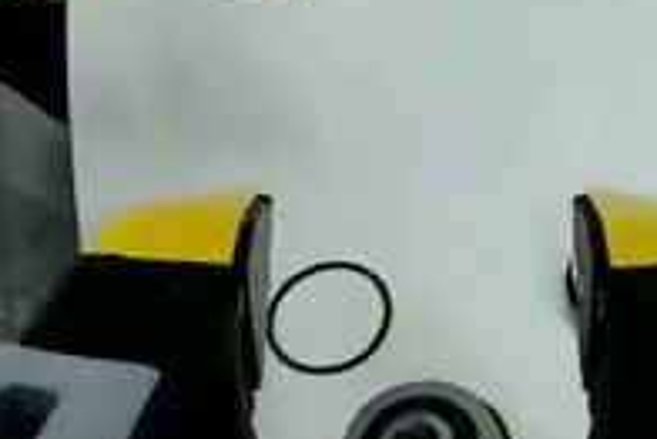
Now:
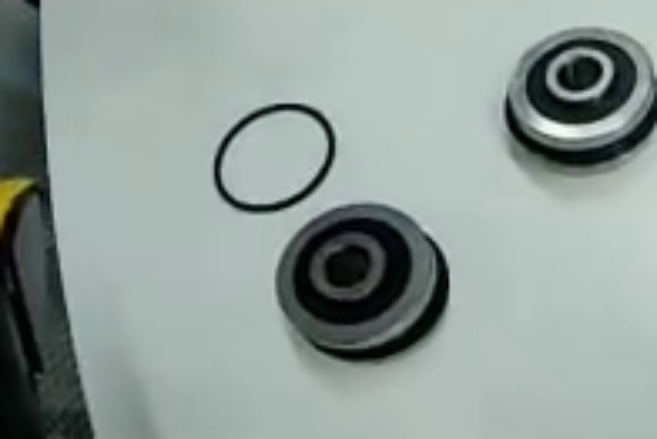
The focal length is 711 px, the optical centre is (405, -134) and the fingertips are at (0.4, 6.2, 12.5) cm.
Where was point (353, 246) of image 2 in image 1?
[420, 425]
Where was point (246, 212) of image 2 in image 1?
[303, 373]
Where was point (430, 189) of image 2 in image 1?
[489, 351]
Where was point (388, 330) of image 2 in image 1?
out of view
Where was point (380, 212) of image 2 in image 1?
[444, 390]
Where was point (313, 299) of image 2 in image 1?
out of view
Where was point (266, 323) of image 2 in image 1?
out of view
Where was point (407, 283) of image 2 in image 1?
out of view
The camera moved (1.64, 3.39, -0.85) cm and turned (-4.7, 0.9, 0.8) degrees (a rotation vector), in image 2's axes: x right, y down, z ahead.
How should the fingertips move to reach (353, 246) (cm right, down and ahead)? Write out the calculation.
Match in image 1: (420, 425)
Lens distortion: too large to triangulate
Depth ≈ 15.8 cm
Right of the camera ≈ -1.3 cm
Down from the camera ≈ 9.4 cm
Offset = (right, down, depth) − fingertips = (-1.3, 9.4, 15.8) − (0.4, 6.2, 12.5) = (-1.7, 3.2, 3.3) cm
If I closed now, would that point be between the fingertips? no
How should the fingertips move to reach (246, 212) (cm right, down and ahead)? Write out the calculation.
Match in image 1: (303, 373)
Lens distortion: too large to triangulate
Depth ≈ 19.6 cm
Right of the camera ≈ -4.9 cm
Down from the camera ≈ 10.6 cm
Offset = (right, down, depth) − fingertips = (-4.9, 10.6, 19.6) − (0.4, 6.2, 12.5) = (-5.3, 4.4, 7.1) cm
If I closed now, would that point be between the fingertips? no
